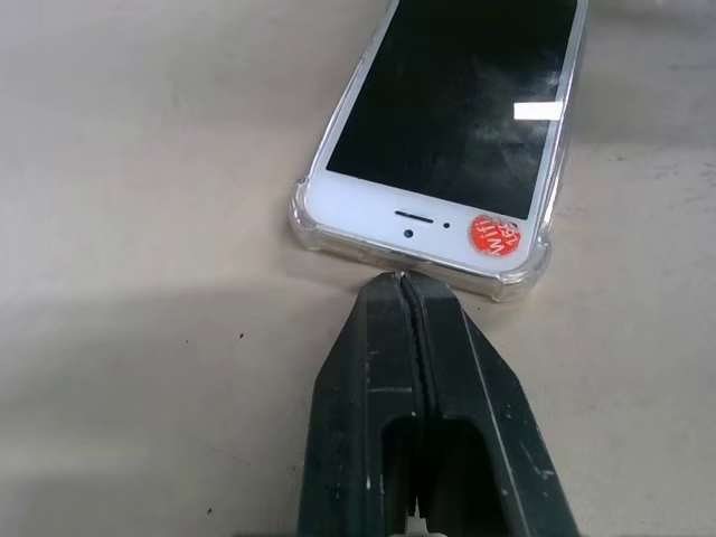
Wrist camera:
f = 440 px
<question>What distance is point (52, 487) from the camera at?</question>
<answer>roughly 9.0 cm</answer>
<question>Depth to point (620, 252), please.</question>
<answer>roughly 10.7 cm</answer>
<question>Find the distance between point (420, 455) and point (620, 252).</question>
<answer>roughly 7.7 cm</answer>
